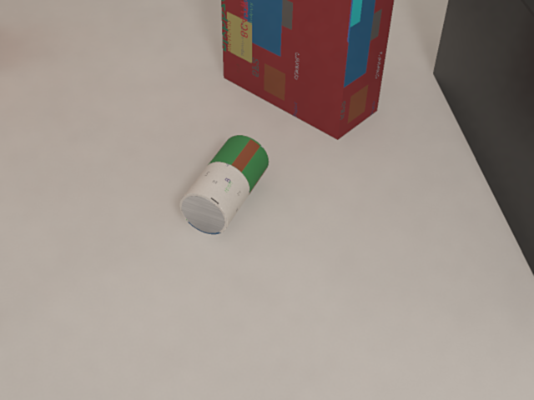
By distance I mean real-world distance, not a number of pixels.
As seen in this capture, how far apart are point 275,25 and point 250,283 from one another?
0.15 meters

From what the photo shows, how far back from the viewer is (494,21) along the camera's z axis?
0.36 meters

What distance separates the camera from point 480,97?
382 mm

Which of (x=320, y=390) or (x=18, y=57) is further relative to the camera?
(x=18, y=57)

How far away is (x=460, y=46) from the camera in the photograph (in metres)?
0.41

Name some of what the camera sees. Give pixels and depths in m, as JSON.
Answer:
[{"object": "battery", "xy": [224, 185], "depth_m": 0.340}]

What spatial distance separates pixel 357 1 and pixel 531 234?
0.14 meters

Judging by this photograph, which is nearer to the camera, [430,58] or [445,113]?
[445,113]

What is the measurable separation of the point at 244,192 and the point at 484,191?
13.0 cm

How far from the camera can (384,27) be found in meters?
0.38

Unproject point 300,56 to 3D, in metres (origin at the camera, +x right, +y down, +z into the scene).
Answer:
(0.019, -0.080, 0.390)

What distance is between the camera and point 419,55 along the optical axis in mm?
473

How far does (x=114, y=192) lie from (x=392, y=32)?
237 mm

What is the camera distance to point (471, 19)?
15.29 inches

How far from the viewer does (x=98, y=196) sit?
1.209 ft

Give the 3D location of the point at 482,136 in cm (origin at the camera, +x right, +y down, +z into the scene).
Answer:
(11.7, -3.5, 38.2)

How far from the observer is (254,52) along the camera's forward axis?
16.34 inches
